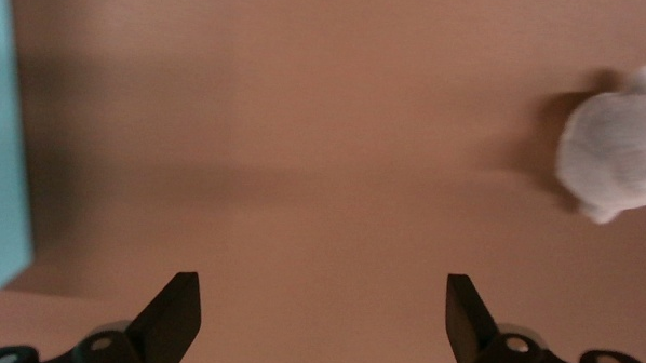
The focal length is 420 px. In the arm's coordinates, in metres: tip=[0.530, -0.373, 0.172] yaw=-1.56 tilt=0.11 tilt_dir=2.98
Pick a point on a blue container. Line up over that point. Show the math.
Blue container: pixel (15, 224)
Spot straight below the gripper: (340, 174)
Gap right in the image ≈ -0.261 m
Gap up in the image ≈ -0.033 m
Image right, in the arm's axes = (cos(yaw), sin(yaw)) = (cos(-1.56), sin(-1.56)) = (0.011, -1.000)
Image up, in the arm's axes = (-sin(yaw), cos(yaw)) = (1.000, 0.011)
Move = gap right × image right + gap up × image up = -0.261 × (0.011, -1.000) + (-0.033) × (1.000, 0.011) = (-0.036, 0.261) m
Target = tip + move = (0.530, -0.373) + (-0.036, 0.261) = (0.494, -0.112) m
Length of the move = √((-0.036)² + 0.261²) = 0.263 m
Lined up already (within 0.02 m)? 0.263 ≥ 0.02, so no
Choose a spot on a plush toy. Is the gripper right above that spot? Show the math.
Plush toy: pixel (624, 145)
Spot straight below the gripper: (340, 174)
Gap right in the image ≈ 0.187 m
Gap up in the image ≈ 0.033 m
Image right, in the arm's axes = (cos(yaw), sin(yaw)) = (cos(-1.56), sin(-1.56)) = (0.011, -1.000)
Image up, in the arm's axes = (-sin(yaw), cos(yaw)) = (1.000, 0.011)
Move = gap right × image right + gap up × image up = 0.187 × (0.011, -1.000) + 0.033 × (1.000, 0.011) = (0.035, -0.187) m
Target = tip + move = (0.530, -0.373) + (0.035, -0.187) = (0.565, -0.560) m
Length of the move = √(0.035² + (-0.187)²) = 0.190 m
Lined up (within 0.02 m)? 0.190 ≥ 0.02, so no
